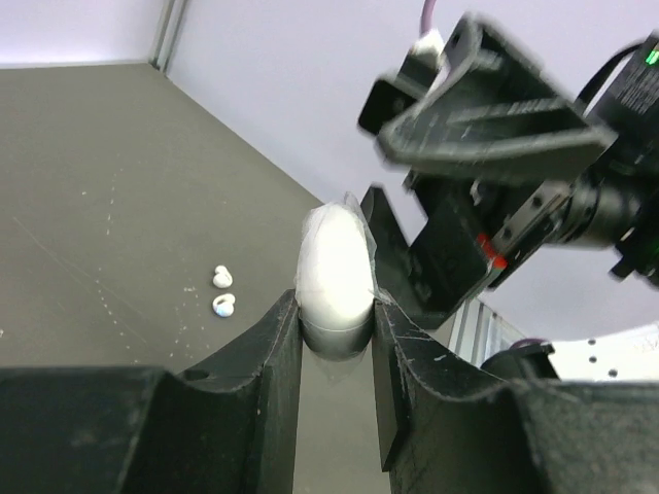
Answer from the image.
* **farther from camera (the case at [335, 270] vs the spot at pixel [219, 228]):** The spot at pixel [219, 228]
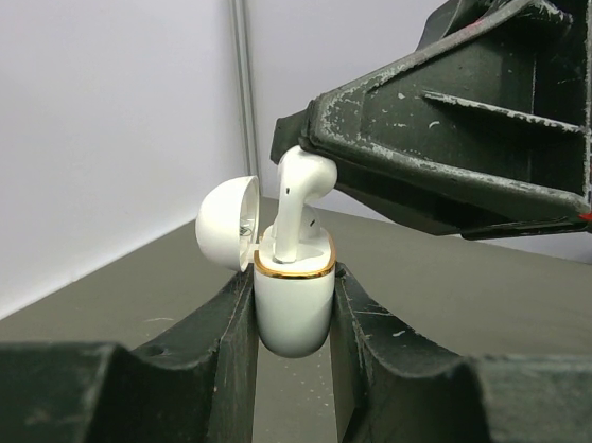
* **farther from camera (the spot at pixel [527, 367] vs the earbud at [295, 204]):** The earbud at [295, 204]
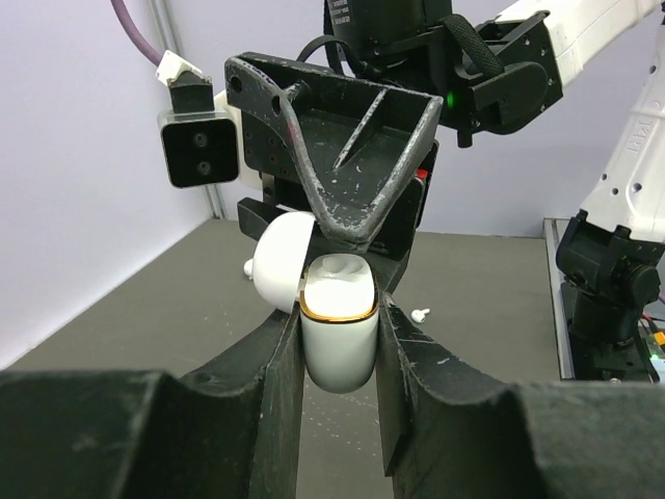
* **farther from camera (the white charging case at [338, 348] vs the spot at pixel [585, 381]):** The spot at pixel [585, 381]
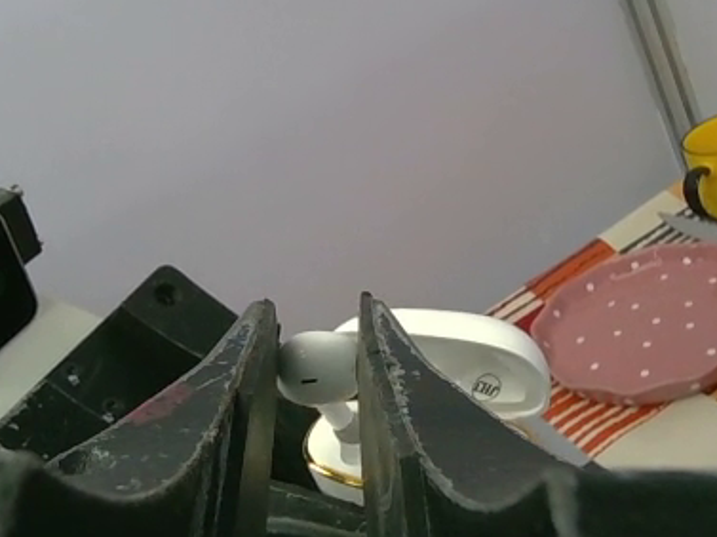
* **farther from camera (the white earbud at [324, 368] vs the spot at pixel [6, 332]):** The spot at pixel [6, 332]
